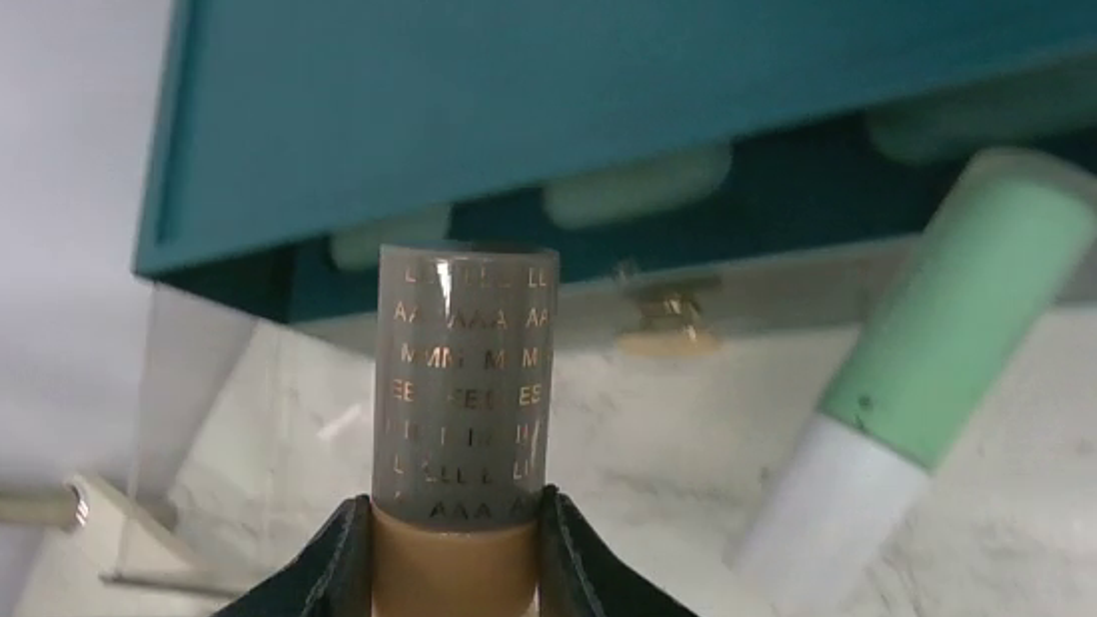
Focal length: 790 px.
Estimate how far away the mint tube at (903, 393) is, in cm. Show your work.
Physical size ≈ 11.7 cm
Edge pixels: (770, 594), (1058, 162)
Size in the image = √((1058 - 770)² + (594 - 162)²) = 519 px
Depth = focal length × physical size / size in the image = 790 × 11.7 / 519 = 17.8 cm
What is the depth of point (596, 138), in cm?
18.8
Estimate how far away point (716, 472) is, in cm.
31.6
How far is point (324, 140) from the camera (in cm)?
24.7
